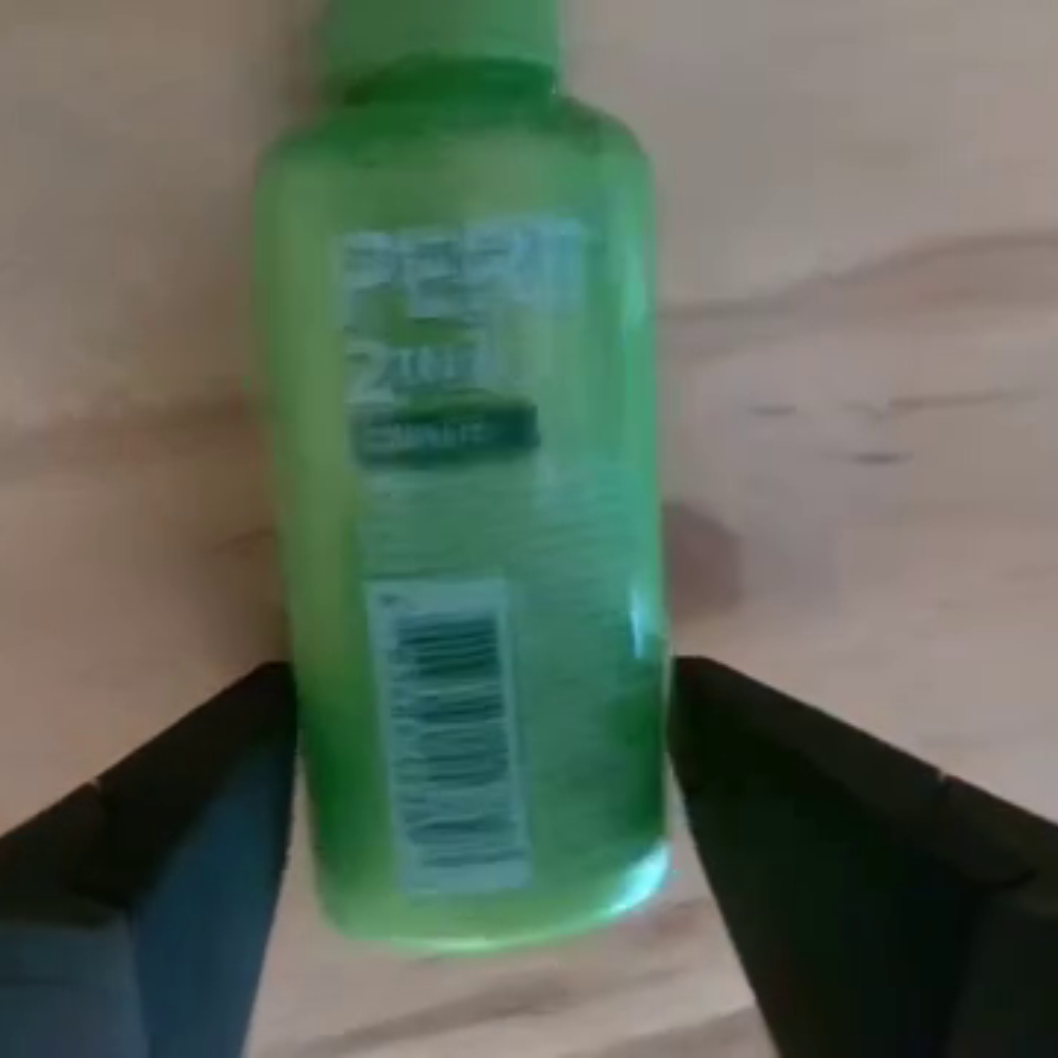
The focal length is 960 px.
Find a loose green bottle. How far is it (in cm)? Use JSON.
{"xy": [477, 501], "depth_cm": 8.2}
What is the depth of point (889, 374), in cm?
11.8
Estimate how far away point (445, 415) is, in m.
0.08
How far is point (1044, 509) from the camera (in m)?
0.13
